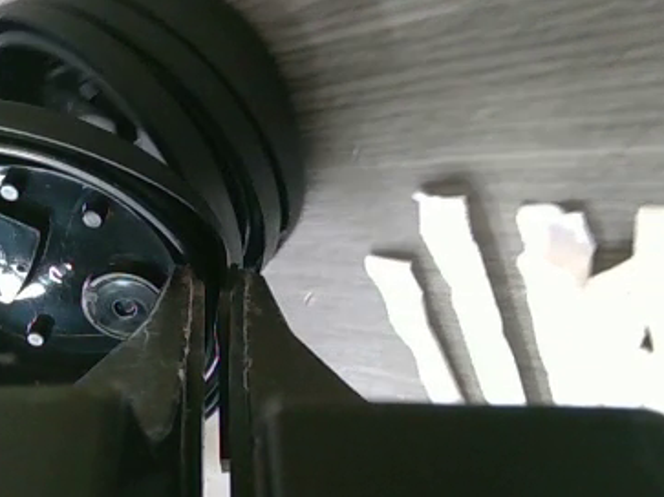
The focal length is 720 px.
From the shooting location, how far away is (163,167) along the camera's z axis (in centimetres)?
12.9

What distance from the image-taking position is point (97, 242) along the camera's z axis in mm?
142

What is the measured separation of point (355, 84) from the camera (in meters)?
0.16

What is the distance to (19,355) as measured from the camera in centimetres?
15.9

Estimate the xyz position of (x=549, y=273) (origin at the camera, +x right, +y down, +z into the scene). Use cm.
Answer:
(4.4, 0.5, 15.3)

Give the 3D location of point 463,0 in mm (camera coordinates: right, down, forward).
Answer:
(24, -45, 132)

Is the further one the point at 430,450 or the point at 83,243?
the point at 83,243

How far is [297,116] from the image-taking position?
0.573 ft

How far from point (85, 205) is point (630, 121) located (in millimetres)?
101

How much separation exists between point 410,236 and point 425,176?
0.77 inches

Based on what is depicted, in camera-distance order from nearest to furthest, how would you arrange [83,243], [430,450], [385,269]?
[430,450], [83,243], [385,269]

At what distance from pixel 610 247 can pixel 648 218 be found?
0.01 meters

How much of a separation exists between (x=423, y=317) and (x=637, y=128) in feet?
0.26

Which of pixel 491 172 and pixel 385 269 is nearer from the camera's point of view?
pixel 491 172

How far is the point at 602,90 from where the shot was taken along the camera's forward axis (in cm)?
12.9

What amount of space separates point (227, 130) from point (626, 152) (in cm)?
7.6

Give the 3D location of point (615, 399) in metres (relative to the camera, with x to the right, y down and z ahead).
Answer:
(0.059, 0.031, 0.161)

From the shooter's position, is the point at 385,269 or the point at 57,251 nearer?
the point at 57,251

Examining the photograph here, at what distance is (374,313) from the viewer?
20.6 cm

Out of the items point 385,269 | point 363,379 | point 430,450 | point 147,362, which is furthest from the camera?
point 363,379

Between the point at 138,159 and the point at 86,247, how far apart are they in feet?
0.09

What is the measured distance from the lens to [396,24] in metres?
0.14

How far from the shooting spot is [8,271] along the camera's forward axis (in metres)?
0.15
